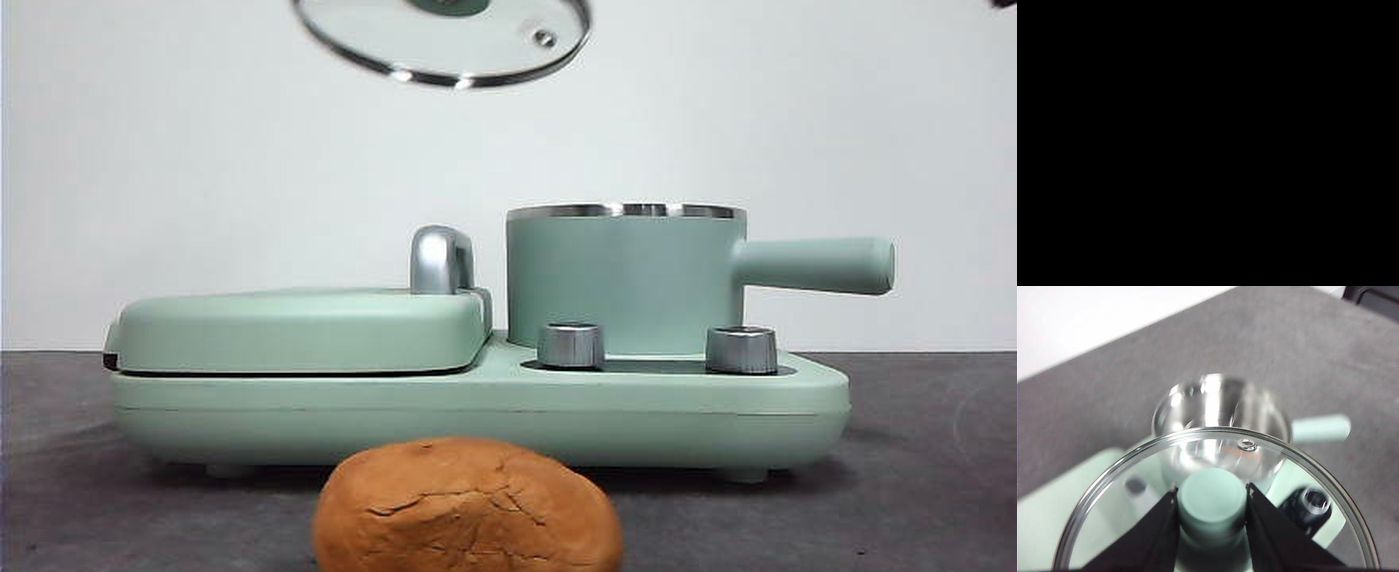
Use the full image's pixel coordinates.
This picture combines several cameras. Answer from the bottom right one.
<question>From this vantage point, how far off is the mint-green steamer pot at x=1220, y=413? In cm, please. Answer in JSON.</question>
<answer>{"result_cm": 36.3}</answer>
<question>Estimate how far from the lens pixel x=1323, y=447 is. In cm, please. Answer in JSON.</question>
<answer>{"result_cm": 46.0}</answer>
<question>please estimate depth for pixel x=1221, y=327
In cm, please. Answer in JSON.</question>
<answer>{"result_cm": 65.5}</answer>
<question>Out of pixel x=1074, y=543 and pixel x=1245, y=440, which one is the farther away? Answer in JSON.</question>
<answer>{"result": "pixel x=1245, y=440"}</answer>
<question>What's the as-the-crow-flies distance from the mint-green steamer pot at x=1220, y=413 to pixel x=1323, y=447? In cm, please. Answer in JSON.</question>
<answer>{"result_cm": 20.8}</answer>
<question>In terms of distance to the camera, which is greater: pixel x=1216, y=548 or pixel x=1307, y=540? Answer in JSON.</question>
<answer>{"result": "pixel x=1216, y=548"}</answer>
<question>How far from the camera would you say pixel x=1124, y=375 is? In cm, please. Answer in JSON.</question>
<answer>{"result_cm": 54.3}</answer>
